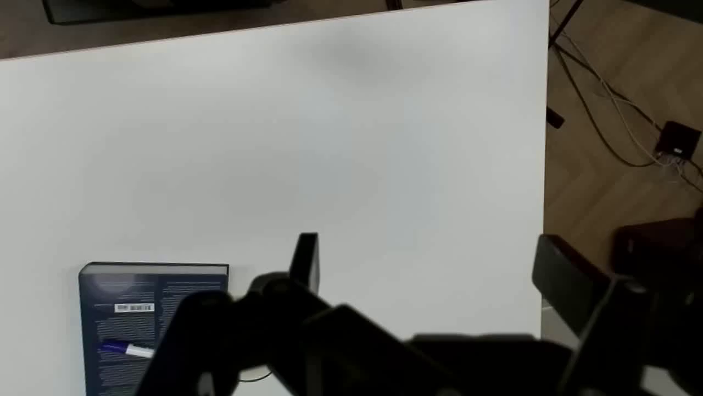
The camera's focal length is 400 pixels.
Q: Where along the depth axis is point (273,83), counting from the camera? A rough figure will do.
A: Its depth is about 613 mm.
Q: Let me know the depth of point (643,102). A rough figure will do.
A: Point (643,102) sits about 1708 mm away.
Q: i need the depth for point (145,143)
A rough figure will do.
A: Looks like 592 mm.
